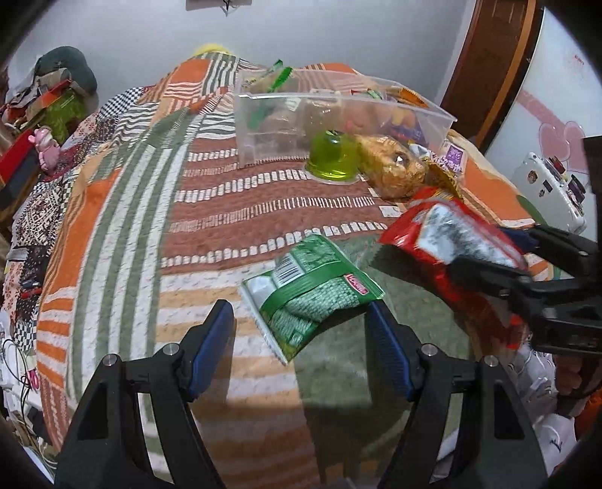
**Which is farther from the spot the photo was taken from, the striped patchwork quilt at pixel (132,226) or the green snack packet at pixel (309,290)? Tell me briefly.**
Farther: the striped patchwork quilt

**Along the camera's optical axis, how much farther is the spot at (338,60) than the green jelly cup at pixel (333,158)? Tell me briefly.**
Around 1.140 m deeper.

**Of the two, the spot at (276,330) and the golden snack bag at pixel (395,169), which one is farther back? Tell me briefly.**
The golden snack bag at pixel (395,169), I'd say.

